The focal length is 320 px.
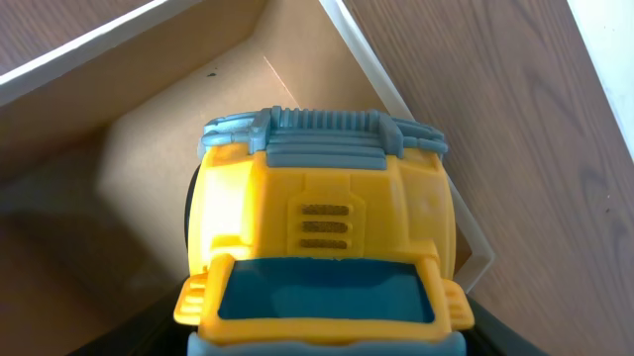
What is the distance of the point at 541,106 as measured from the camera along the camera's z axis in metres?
0.341

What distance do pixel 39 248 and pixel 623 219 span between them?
587 millimetres

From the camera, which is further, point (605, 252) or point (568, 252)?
point (605, 252)

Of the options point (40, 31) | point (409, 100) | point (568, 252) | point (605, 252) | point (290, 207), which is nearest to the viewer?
point (290, 207)

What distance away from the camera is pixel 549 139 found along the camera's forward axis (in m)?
0.346

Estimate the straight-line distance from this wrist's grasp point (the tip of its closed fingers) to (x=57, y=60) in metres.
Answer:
0.114

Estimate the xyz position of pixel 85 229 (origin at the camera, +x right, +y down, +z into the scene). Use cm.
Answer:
(-13.5, 3.2, 18.9)

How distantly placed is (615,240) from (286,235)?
50.6 cm

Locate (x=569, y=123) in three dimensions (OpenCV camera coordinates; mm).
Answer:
(288, -61, 359)

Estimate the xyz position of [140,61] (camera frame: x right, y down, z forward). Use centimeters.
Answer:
(-7.9, -5.2, 14.5)

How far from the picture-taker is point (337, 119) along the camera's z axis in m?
0.077

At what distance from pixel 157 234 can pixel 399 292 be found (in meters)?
0.184

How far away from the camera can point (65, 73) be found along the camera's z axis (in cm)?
11.5

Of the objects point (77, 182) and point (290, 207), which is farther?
point (77, 182)

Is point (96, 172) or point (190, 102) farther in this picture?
point (190, 102)

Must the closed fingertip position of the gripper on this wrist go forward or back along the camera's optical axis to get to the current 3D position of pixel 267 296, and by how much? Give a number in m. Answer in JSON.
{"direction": "back", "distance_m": 0.037}

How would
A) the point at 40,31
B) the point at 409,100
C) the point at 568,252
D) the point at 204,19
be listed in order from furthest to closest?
the point at 568,252, the point at 409,100, the point at 40,31, the point at 204,19

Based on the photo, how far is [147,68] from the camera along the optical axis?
0.514ft

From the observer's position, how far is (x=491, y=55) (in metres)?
0.314

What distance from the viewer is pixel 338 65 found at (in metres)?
0.162

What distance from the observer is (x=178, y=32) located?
0.143 m

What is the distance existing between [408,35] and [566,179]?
9.89 inches

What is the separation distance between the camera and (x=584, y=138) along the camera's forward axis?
1.212 feet

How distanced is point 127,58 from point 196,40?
4.0 cm

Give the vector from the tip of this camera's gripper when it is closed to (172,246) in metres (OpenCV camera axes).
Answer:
(-0.091, 0.010, 0.112)

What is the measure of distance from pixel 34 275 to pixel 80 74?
0.429ft

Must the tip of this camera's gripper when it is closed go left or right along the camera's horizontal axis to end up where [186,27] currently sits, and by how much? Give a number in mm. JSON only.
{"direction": "left", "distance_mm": 56}
